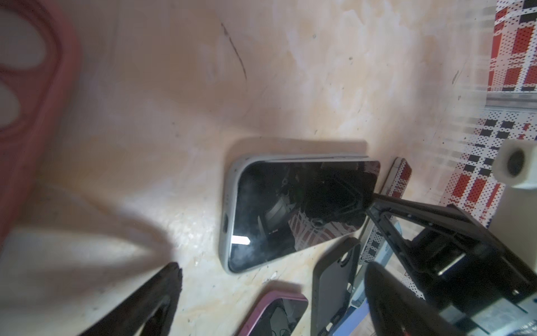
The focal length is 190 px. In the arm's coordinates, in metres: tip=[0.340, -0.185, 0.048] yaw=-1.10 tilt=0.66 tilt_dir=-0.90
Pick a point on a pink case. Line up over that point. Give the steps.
Pink case: pixel (275, 294)
Spot straight below the gripper: (242, 242)
Error right in the image ≈ 0.028 m
Error up in the image ≈ -0.068 m
Image right, in the arm's axes = (cos(yaw), sin(yaw)) = (cos(-1.10), sin(-1.10)) = (0.454, -0.891)
Image up, in the arm's axes = (-sin(yaw), cos(yaw)) = (0.891, 0.454)
Move = error right × image right + error up × image up = 0.028 × (0.454, -0.891) + (-0.068) × (0.891, 0.454) = (-0.048, -0.056) m
Goal = tip + move = (0.340, -0.185) + (-0.048, -0.056) = (0.292, -0.241) m
Distance to move = √((-0.048)² + (-0.056)²) = 0.074 m
Already lined up (within 0.02 m)? 0.074 ≥ 0.02, so no
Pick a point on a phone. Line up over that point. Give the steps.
Phone: pixel (297, 201)
Spot straight below the gripper: (242, 242)
Error right in the image ≈ 0.043 m
Error up in the image ≈ 0.013 m
Image right, in the arm's axes = (cos(yaw), sin(yaw)) = (cos(-1.10), sin(-1.10)) = (0.454, -0.891)
Image up, in the arm's axes = (-sin(yaw), cos(yaw)) = (0.891, 0.454)
Move = error right × image right + error up × image up = 0.043 × (0.454, -0.891) + 0.013 × (0.891, 0.454) = (0.031, -0.032) m
Goal = tip + move = (0.340, -0.185) + (0.031, -0.032) = (0.371, -0.217) m
Distance to move = √(0.031² + (-0.032)²) = 0.045 m
Already lined up (within 0.02 m)? 0.045 ≥ 0.02, so no
